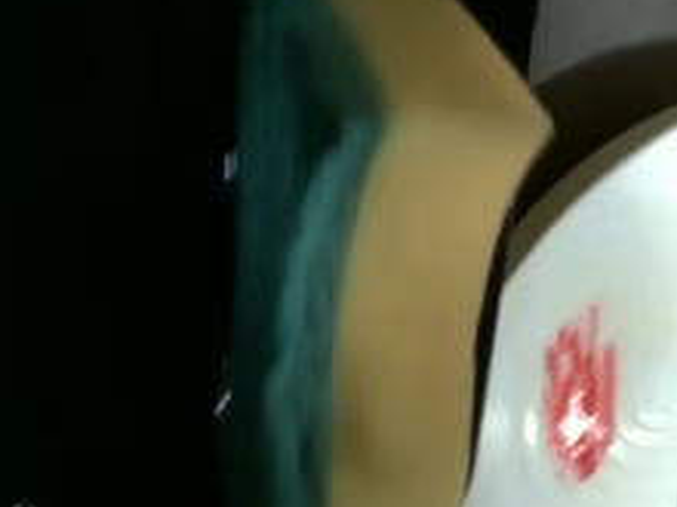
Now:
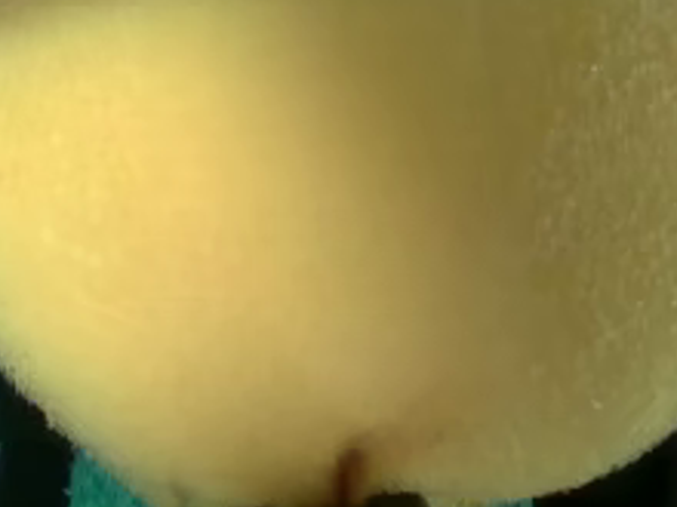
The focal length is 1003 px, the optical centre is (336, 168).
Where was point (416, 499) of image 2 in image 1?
moved
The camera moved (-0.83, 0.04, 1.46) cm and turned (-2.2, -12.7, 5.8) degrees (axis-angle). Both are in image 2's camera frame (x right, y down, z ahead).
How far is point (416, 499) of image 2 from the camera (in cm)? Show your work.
Same point in image 1: it moved, so can't triangulate
Estimated depth ≈ 8.4 cm
